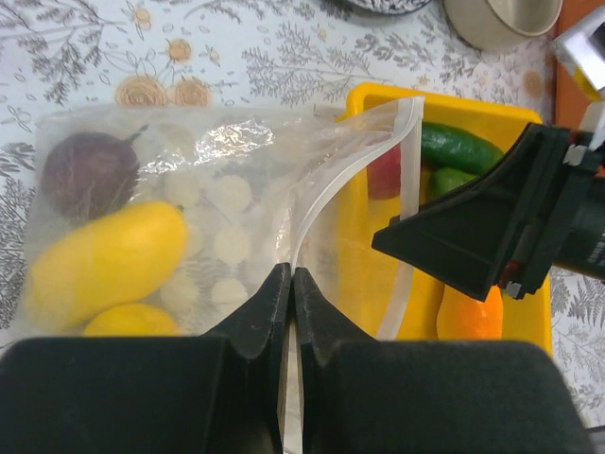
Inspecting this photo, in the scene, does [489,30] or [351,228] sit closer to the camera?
[351,228]

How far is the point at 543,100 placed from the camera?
0.503 meters

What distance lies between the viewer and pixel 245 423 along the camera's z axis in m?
0.046

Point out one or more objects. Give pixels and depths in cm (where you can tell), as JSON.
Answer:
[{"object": "clear zip-top bag", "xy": [227, 151]}, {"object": "dark purple fruit", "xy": [90, 173], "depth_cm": 28.2}, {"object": "zipper", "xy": [304, 222]}]

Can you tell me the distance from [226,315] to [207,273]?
0.040m

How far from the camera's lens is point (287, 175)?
1.153ft

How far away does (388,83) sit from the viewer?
0.402 meters

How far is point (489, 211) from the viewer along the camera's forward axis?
20.5cm

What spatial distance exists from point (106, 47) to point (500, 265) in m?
0.327

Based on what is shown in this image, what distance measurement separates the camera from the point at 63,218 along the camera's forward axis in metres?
0.272

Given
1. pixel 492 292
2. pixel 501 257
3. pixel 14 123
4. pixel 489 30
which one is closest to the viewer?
pixel 501 257

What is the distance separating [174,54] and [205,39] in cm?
3.2

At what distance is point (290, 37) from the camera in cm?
35.9

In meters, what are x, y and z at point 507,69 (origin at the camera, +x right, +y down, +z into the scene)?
(0.276, -0.209, 0.477)

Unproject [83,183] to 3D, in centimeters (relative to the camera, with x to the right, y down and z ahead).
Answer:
(-16.0, -3.5, 27.9)

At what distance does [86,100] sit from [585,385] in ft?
2.312

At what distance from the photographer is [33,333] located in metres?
0.262

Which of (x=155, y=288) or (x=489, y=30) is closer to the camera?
(x=155, y=288)
